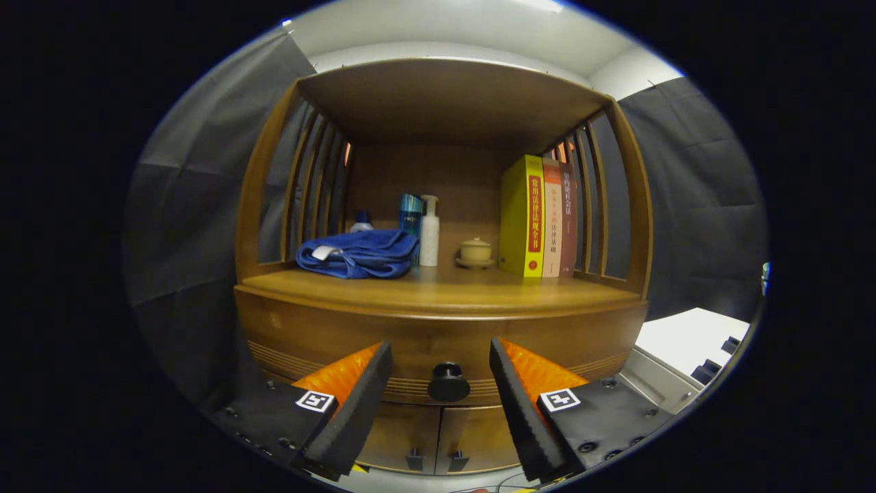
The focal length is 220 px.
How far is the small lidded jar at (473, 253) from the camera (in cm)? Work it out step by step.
Real span ≈ 7.9 cm
Edge pixels: (457, 253), (492, 253)
Span in the image = 492 − 457 = 35 px
Depth = focal length × real span ÷ span in the image = 220 × 7.9 ÷ 35 = 49.7 cm
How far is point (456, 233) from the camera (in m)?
0.568
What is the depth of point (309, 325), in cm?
19.7
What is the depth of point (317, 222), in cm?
42.1
